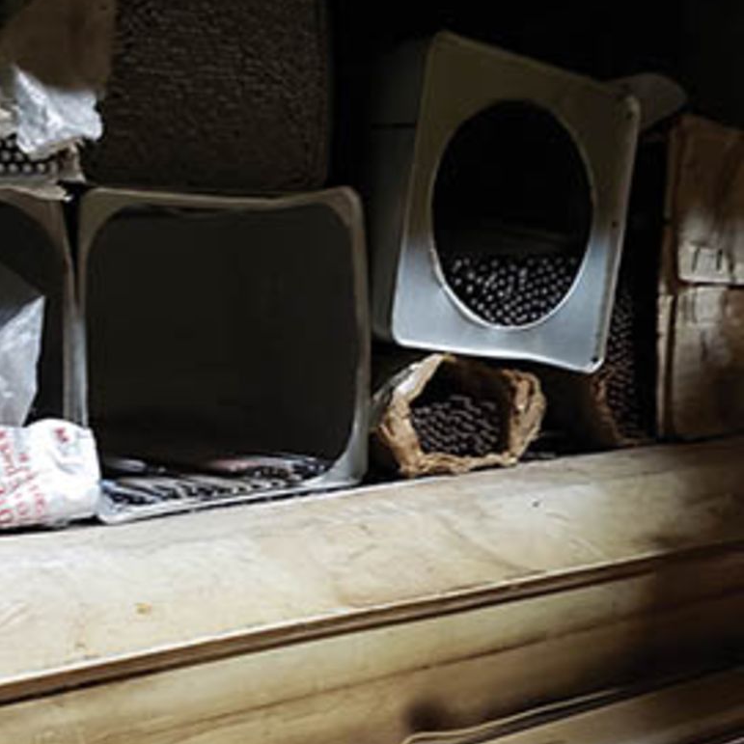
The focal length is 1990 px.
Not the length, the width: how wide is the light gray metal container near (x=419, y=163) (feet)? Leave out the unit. 0.8
